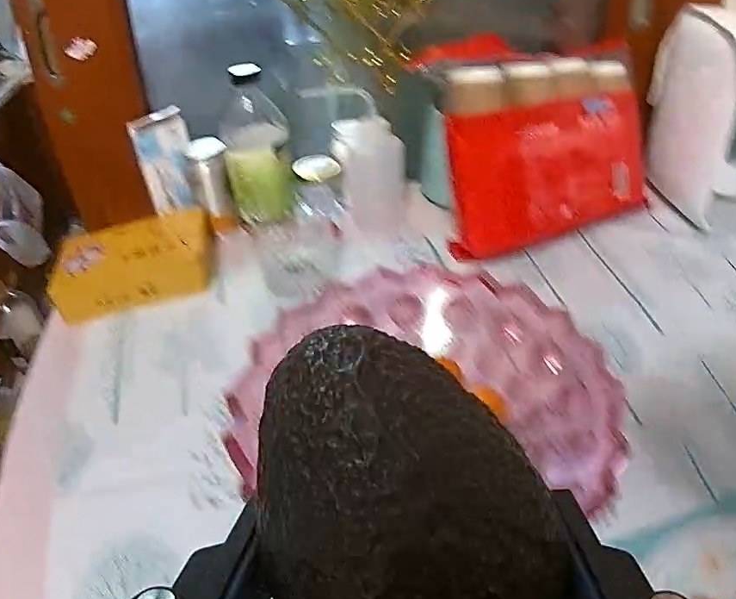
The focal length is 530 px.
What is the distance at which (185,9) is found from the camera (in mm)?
535

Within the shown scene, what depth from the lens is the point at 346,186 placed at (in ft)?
1.968

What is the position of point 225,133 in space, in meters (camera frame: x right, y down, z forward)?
(-0.156, -0.183, 0.546)

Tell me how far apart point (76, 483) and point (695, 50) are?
0.799 meters

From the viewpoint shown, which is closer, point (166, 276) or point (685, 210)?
point (166, 276)

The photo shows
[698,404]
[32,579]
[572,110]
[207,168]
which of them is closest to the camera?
[32,579]

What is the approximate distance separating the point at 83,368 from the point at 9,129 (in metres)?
1.628

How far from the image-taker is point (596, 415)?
33.9 centimetres

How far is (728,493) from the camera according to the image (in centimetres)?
33.8

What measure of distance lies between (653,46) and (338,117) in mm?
453

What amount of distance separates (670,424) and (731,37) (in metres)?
0.434

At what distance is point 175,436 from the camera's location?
0.416 meters

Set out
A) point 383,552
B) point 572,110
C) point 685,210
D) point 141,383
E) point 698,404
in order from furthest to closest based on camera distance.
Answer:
point 685,210
point 572,110
point 141,383
point 698,404
point 383,552

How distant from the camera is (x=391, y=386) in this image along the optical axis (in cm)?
9.2

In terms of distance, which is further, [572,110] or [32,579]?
[572,110]

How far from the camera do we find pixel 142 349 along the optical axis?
0.494 meters

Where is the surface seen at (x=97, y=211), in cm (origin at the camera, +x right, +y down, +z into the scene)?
(-37.7, -13.1, 66.7)

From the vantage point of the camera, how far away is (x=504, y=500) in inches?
3.17

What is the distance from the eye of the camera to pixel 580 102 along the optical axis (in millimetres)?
526

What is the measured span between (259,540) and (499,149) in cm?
48.1

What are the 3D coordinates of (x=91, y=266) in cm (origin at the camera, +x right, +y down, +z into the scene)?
(-30.3, -4.3, 52.7)

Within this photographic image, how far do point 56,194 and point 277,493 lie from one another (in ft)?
7.143
